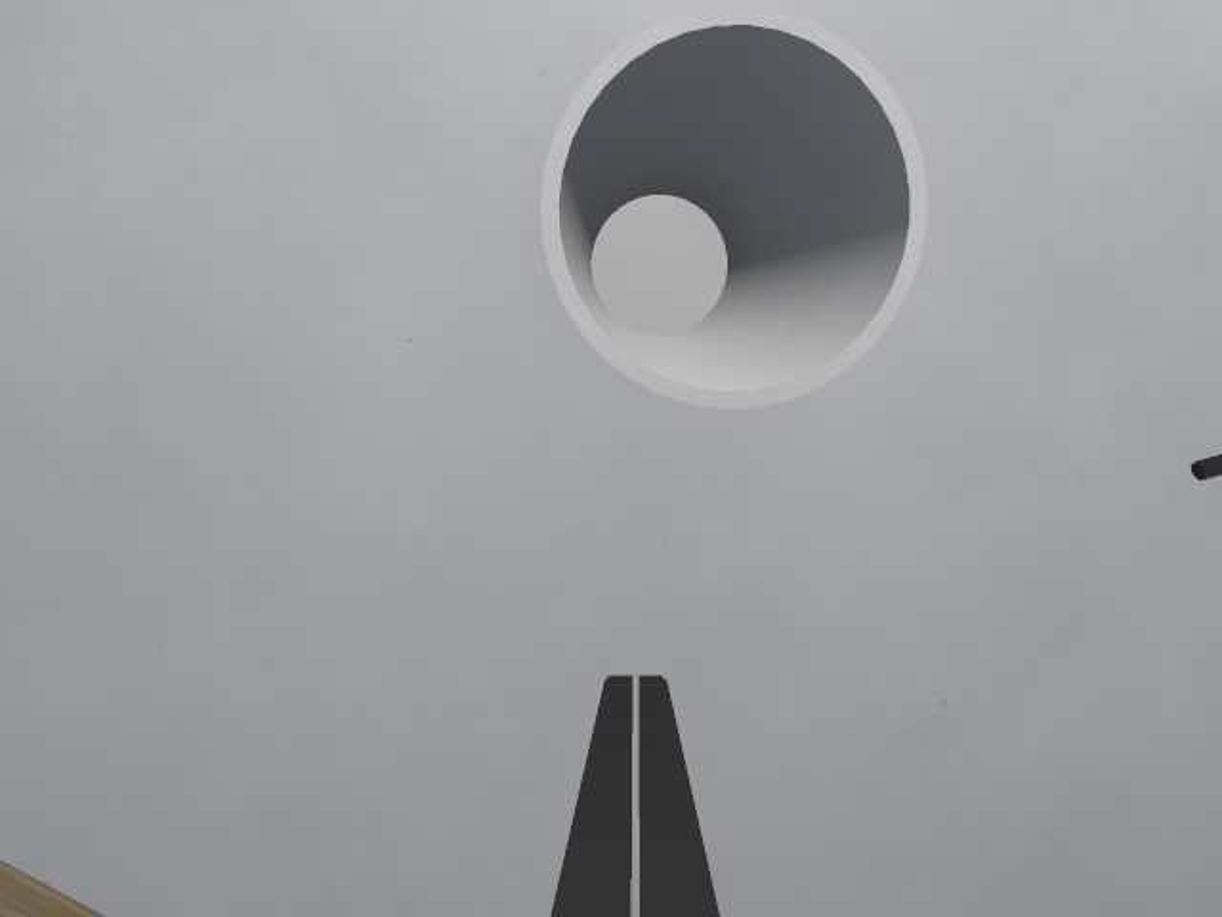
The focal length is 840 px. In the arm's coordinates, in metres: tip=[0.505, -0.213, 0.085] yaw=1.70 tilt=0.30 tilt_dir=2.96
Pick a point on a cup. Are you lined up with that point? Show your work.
Cup: at (734, 207)
Going straight down, the gripper lands at: (588, 482)
Gap right in the picture: about 0.038 m
Gap up in the picture: about 0.078 m
Picture right, in the arm's axes = (cos(yaw), sin(yaw)) = (cos(1.70), sin(1.70)) = (-0.129, 0.992)
Picture up, in the arm's axes = (-sin(yaw), cos(yaw)) = (-0.992, -0.129)
Move = gap right * picture right + gap up * picture up = 0.038 * (-0.129, 0.992) + 0.078 * (-0.992, -0.129) = (-0.082, 0.028) m
New position = tip + move = (0.505, -0.213) + (-0.082, 0.028) = (0.423, -0.185) m
Length of the move = sqrt((-0.082)^2 + 0.028^2) = 0.087 m
Lined up (within 0.02 m)? 0.087 >= 0.02, so no
